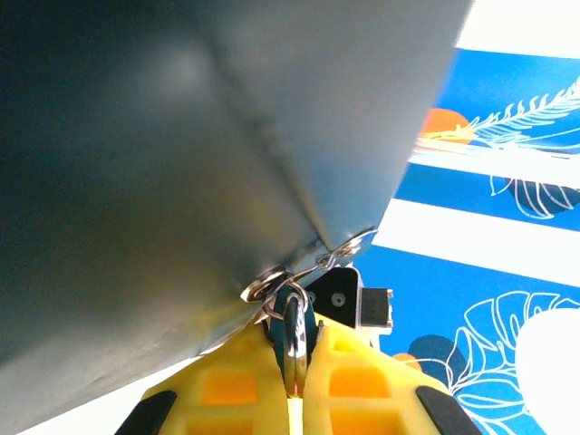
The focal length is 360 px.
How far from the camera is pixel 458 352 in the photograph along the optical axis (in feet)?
2.13

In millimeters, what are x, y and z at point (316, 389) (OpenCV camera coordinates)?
(5, 31, 63)

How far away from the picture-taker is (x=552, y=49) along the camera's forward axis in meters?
0.51

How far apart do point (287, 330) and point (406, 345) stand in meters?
0.67

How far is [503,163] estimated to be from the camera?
772 millimetres

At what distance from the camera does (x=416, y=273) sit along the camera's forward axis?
0.71m

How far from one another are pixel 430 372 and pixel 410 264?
0.20 metres

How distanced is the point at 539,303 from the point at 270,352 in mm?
767

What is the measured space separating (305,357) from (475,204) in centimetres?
78.7

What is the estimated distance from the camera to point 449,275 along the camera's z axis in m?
0.70

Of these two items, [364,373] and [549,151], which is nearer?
[364,373]

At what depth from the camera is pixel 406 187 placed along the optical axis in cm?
79.1

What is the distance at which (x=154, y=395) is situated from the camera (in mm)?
62

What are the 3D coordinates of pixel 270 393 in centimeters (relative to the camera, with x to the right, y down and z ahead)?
(-0.4, 3.2, 6.4)

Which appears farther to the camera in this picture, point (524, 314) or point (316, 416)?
point (524, 314)

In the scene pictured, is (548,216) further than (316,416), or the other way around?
(548,216)

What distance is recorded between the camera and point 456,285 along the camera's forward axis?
27.43 inches
